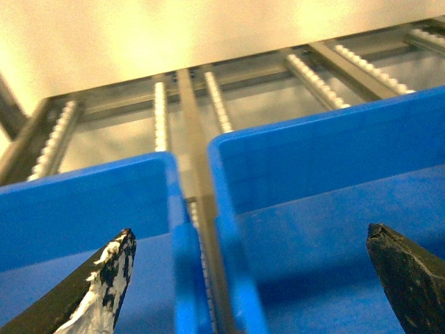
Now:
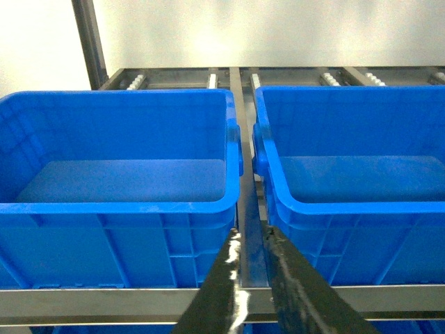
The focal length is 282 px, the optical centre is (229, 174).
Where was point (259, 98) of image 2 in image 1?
[215, 165]
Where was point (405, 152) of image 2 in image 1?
[415, 166]
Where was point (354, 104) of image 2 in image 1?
[348, 131]
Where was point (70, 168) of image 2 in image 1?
out of view
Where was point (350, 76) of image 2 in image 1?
[318, 54]
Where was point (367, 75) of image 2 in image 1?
[337, 48]
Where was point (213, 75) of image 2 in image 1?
[159, 84]
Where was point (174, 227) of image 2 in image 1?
out of view
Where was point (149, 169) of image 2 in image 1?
hidden
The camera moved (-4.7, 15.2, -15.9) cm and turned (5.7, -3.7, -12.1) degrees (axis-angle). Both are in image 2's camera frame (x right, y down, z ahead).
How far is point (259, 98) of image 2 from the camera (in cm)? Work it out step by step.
Same point in image 1: (215, 165)
Lens distortion: small
Without the rotation = (215, 165) rotated by (-5.7, 3.7, 12.1) degrees = (232, 192)
Disparity in y = 192 − 98 = 94 px
Pixels from centre = 192 − 174 = 18 px
Depth = (focal length × move down − pixels from centre × move ahead) ÷ disparity = (282 × 15.2 − 18 × (-15.9)) ÷ 94 = (4286.4 − (-286.2)) ÷ 94 = 4572.6 ÷ 94 = 48.6 cm
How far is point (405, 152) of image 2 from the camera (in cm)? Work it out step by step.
Same point in image 1: (415, 166)
Lens distortion: small
Without the rotation = (415, 166) rotated by (-5.7, 3.7, 12.1) degrees = (438, 238)
Disparity in y = 238 − 152 = 86 px
Pixels from centre = 238 − 174 = 64 px
Depth = (focal length × move down − pixels from centre × move ahead) ÷ disparity = (282 × 15.2 − 64 × (-15.9)) ÷ 86 = (4286.4 − (-1017.6)) ÷ 86 = 5304 ÷ 86 = 61.7 cm
